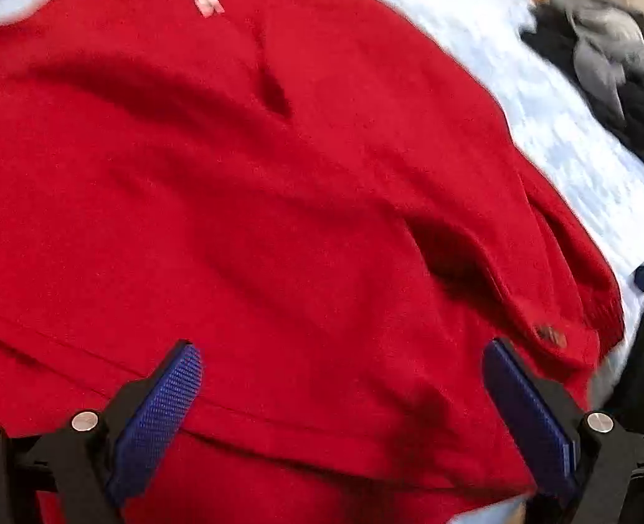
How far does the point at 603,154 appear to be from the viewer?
1.278 ft

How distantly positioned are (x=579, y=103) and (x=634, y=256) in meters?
0.289

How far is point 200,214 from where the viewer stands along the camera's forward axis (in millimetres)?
195

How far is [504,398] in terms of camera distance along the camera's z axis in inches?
3.67

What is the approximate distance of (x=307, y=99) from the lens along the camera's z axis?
0.251 m

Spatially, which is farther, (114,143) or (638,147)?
(638,147)

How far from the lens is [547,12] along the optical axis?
564mm

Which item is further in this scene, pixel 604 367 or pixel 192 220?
pixel 604 367

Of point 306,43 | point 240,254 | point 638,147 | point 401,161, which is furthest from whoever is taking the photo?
point 638,147

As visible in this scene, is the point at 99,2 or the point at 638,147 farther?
the point at 638,147

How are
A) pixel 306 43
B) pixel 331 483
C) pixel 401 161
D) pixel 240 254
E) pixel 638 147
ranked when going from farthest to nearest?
1. pixel 638 147
2. pixel 306 43
3. pixel 401 161
4. pixel 240 254
5. pixel 331 483

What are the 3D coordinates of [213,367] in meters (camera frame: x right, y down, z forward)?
(-0.049, 0.048, 0.162)

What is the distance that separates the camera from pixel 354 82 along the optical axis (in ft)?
0.929

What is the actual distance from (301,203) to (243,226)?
0.032 m

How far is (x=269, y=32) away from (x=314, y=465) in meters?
0.340

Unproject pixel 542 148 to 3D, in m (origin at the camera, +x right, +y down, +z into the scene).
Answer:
(0.243, -0.123, 0.355)

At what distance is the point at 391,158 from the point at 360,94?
76 mm

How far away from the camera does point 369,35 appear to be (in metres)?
0.333

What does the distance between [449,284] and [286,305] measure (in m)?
0.090

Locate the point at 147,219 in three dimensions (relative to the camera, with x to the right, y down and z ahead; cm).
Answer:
(-9.7, -2.2, 19.3)

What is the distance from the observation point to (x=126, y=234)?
187 mm

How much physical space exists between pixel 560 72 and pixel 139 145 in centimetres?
64.3

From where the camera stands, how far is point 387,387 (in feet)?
0.520
